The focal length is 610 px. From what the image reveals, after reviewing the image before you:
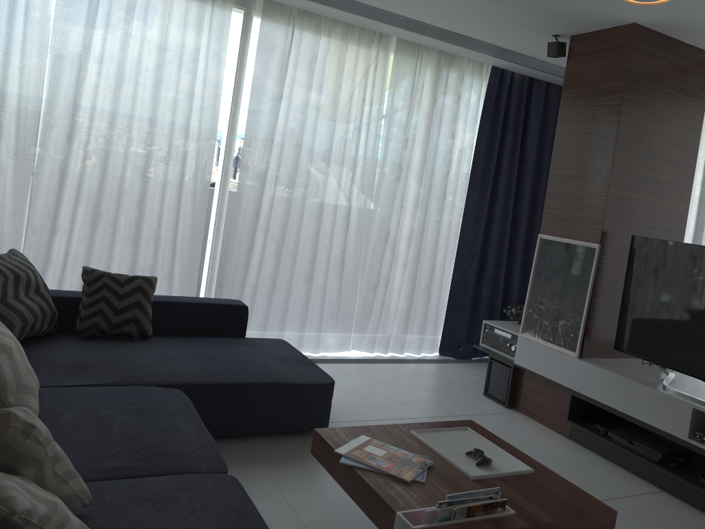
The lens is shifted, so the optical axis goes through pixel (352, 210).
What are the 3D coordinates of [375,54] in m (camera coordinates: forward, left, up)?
(4.74, -0.18, 1.22)

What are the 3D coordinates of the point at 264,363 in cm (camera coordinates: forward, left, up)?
(328, 47, -82)

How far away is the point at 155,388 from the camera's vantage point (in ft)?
8.92

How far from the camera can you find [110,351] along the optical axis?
118 inches

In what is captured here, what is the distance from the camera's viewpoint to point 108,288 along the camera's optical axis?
3.35 meters

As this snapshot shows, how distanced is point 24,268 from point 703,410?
3.44 metres

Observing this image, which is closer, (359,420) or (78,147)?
(359,420)

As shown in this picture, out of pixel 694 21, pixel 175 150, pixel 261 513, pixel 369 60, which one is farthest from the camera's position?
pixel 369 60

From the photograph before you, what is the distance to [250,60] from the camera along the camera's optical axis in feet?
14.9

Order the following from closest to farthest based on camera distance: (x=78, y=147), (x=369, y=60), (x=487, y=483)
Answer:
1. (x=487, y=483)
2. (x=78, y=147)
3. (x=369, y=60)

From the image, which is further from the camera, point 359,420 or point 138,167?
point 138,167

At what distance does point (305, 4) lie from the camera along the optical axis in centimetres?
426

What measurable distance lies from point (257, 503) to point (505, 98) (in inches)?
157

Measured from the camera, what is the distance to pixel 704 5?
3228mm

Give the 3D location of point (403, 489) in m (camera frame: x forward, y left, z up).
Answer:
(2.03, -0.17, -0.93)

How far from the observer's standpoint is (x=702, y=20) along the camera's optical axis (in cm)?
345

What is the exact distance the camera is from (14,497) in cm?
118

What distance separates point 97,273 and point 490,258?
335cm

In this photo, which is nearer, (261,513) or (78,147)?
(261,513)

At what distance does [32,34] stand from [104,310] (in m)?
1.80

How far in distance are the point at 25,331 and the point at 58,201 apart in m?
1.14

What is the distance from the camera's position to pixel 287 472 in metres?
2.75

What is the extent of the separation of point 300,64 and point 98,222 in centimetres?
181
